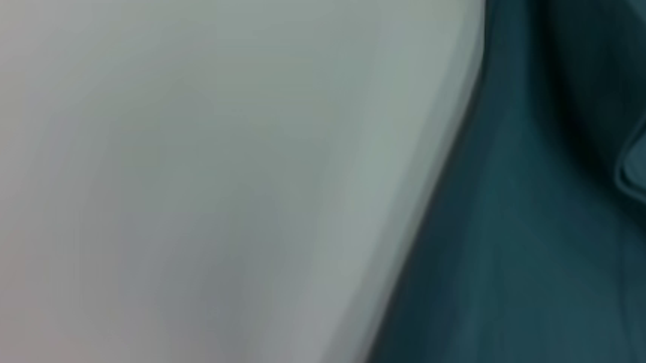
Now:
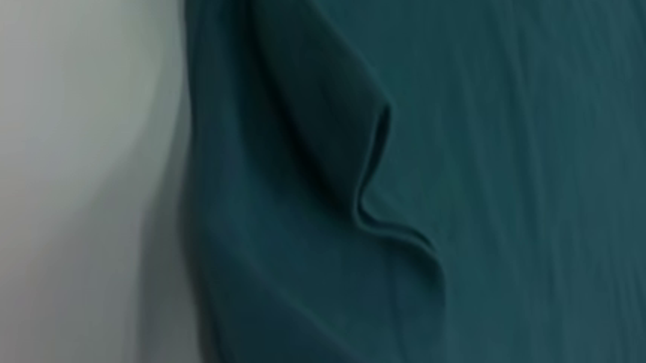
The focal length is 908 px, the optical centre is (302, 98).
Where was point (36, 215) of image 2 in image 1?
[380, 107]
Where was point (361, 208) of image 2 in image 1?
[622, 167]
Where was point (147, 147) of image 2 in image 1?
[453, 75]
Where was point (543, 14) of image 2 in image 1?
out of view
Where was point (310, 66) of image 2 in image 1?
[600, 32]
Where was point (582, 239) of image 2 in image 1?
out of view
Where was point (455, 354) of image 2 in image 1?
out of view
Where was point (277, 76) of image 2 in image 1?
[561, 39]
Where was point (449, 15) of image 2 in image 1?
out of view
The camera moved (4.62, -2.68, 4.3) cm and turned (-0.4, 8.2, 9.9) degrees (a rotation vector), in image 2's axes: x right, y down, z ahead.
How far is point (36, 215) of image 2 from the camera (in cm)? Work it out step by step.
In image 1: (380, 107)
Lens distortion: small
Corrected for the turn = (380, 107) rotated by (0.4, -8.2, -9.9) degrees = (250, 98)
Shift in x = 250 − 36 = 214 px
Pixels from centre = 250 − 302 = -52 px
Depth = (focal length × move right − pixels from centre × move ahead) / shift = (908 × 4.62 − (-52) × 4.3) / 214 = (4194.96 − (-223.6)) / 214 = 4418.56 / 214 = 20.6 cm
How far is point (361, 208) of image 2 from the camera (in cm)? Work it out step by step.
In image 1: (622, 167)
Lens distortion: small
Corrected for the turn = (622, 167) rotated by (0.4, -8.2, -9.9) degrees = (489, 115)
Shift in x = 489 − 361 = 128 px
Pixels from centre = 489 − 302 = 187 px
Depth = (focal length × move right − pixels from centre × move ahead) / shift = (908 × 4.62 − 187 × 4.3) / 128 = (4194.96 − 804.1) / 128 = 3390.86 / 128 = 26.5 cm
